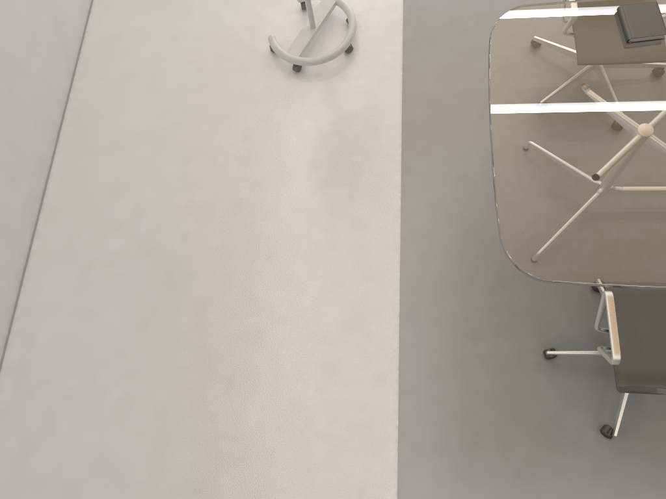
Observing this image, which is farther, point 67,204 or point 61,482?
point 67,204

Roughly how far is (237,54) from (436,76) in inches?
49.1

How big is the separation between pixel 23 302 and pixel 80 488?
1.06 meters

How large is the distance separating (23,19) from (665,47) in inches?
128

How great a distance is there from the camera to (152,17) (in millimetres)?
3805

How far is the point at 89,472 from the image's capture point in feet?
9.23

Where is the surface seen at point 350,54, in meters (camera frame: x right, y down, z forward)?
(0.11, -1.19, 3.52)

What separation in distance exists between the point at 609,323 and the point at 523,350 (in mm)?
670

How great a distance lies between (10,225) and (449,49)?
2.69 metres

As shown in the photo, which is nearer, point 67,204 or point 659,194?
point 659,194

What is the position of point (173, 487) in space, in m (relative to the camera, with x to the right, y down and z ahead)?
(-0.76, 1.13, 2.74)

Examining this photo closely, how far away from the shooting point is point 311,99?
3435 millimetres

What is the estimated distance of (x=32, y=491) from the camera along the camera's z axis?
281 cm

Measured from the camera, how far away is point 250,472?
8.96 feet

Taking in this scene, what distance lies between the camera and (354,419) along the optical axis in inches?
109

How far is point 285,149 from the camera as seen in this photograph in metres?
3.33

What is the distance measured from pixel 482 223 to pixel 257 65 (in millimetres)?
1692

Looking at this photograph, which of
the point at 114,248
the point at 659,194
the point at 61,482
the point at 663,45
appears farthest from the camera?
the point at 114,248

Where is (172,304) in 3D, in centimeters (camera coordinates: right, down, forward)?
(-86, 29, 307)

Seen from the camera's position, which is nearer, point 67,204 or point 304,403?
point 304,403

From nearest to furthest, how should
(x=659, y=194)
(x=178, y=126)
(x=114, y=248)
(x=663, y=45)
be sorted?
(x=659, y=194)
(x=663, y=45)
(x=114, y=248)
(x=178, y=126)

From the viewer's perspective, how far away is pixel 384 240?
3.07 meters

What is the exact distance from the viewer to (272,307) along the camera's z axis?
301 centimetres
